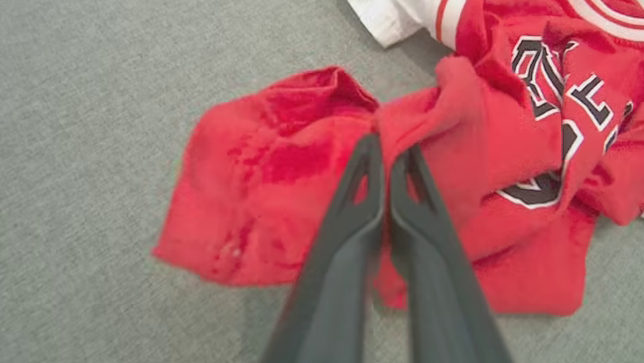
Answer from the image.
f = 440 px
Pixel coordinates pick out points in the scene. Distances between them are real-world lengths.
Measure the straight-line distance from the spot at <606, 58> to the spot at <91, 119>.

0.264 m.

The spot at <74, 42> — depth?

0.220 m.

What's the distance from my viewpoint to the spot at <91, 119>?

0.204 m.

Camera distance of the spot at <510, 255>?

0.194 m.

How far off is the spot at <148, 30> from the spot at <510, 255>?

0.206 m.

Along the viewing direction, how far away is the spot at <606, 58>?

0.224 m.

